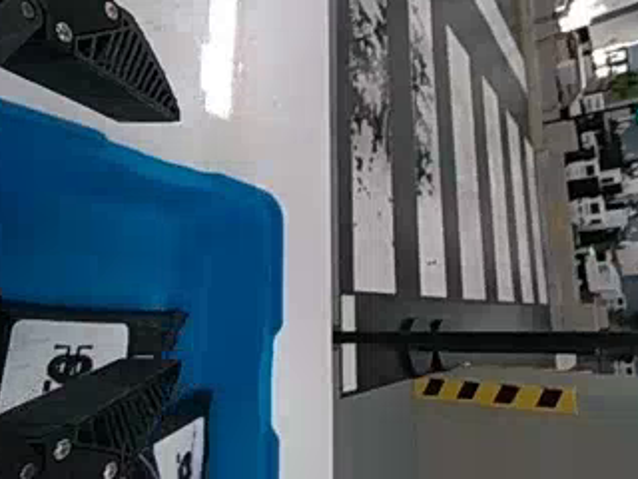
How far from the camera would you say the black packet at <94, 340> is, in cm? Somewhere near 29 cm.
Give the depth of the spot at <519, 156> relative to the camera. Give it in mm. Maybe 5339 mm.
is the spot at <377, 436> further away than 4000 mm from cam no
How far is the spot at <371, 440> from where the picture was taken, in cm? About 196 cm.
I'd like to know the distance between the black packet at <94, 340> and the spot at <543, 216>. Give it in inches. Close to 268 in.
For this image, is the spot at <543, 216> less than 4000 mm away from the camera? no
